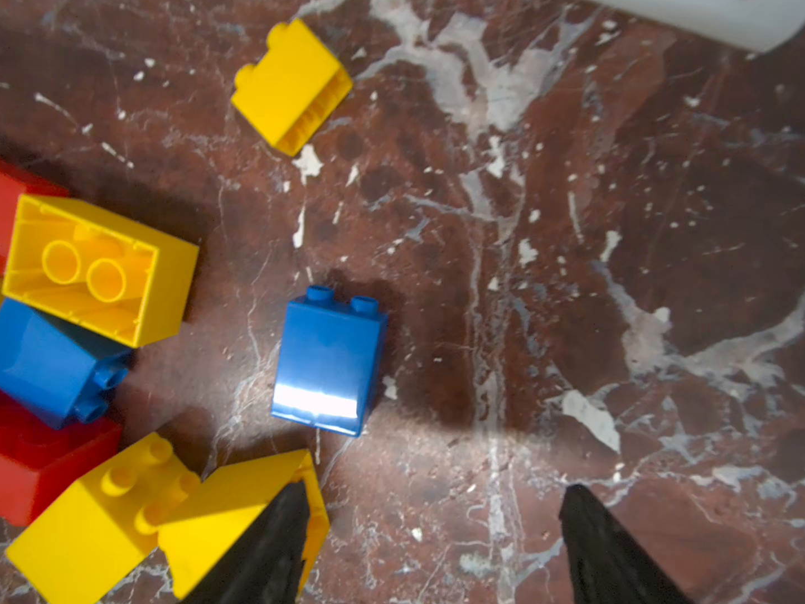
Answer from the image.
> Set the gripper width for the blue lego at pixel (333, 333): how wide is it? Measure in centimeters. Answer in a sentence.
The physical width of the blue lego at pixel (333, 333) comes out to 3.3 centimeters.
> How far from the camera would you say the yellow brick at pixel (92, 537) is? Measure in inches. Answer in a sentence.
The camera is separated from the yellow brick at pixel (92, 537) by 4.8 inches.
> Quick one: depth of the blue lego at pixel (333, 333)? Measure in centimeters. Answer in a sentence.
The blue lego at pixel (333, 333) appears at a camera distance of 12.4 centimeters.
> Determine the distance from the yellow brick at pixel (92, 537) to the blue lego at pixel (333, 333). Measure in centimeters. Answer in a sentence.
The distance from the yellow brick at pixel (92, 537) to the blue lego at pixel (333, 333) is 10.0 centimeters.
